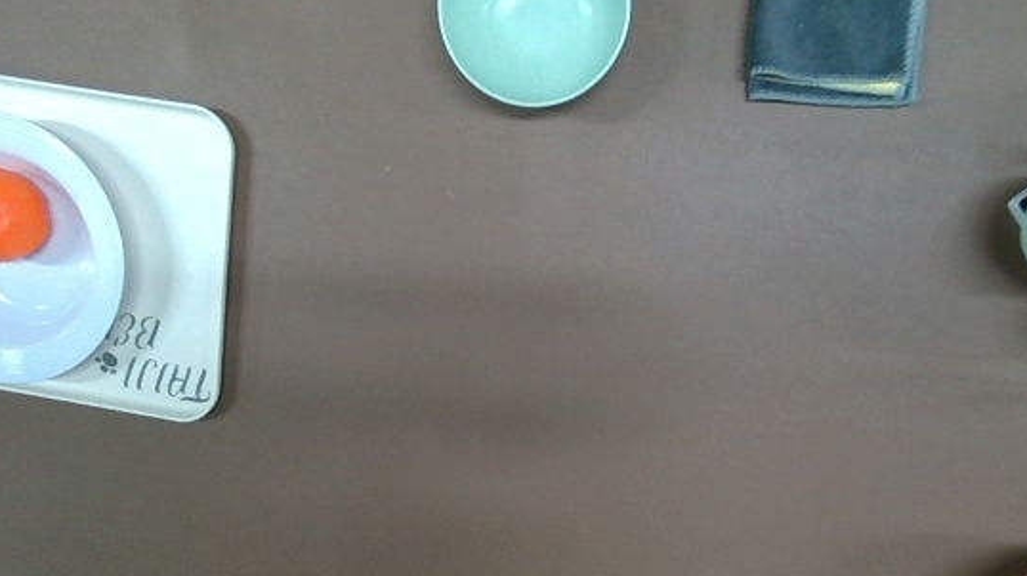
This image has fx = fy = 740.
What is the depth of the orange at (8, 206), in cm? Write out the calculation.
Physical size: about 7.1 cm
Edge pixels: (8, 170), (8, 260)
Apparent size = 260 - 170 = 90 px
Depth = focal length * physical size / apparent size = 740 * 7.1 / 90 = 58.4 cm
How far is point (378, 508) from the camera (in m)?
0.646
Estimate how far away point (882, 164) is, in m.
0.556
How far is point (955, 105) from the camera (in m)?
0.544
